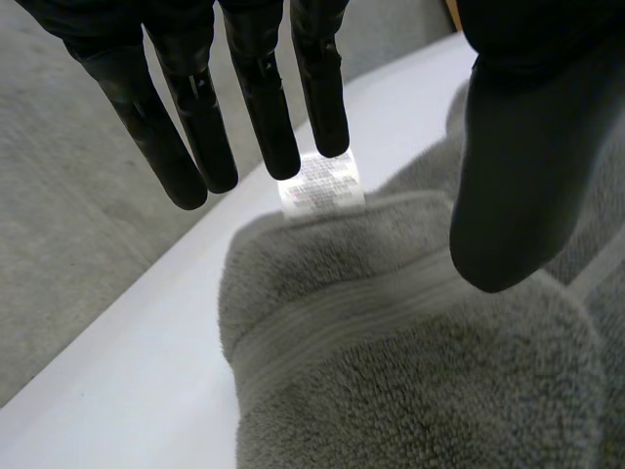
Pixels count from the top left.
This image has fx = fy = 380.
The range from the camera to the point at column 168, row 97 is 26.8 inches.
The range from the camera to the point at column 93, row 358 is 19.5 inches.
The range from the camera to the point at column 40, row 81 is 22.3 inches.
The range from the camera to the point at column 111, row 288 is 24.7 inches.
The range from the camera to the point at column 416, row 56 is 31.5 inches.
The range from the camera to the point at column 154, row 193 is 26.4 inches.
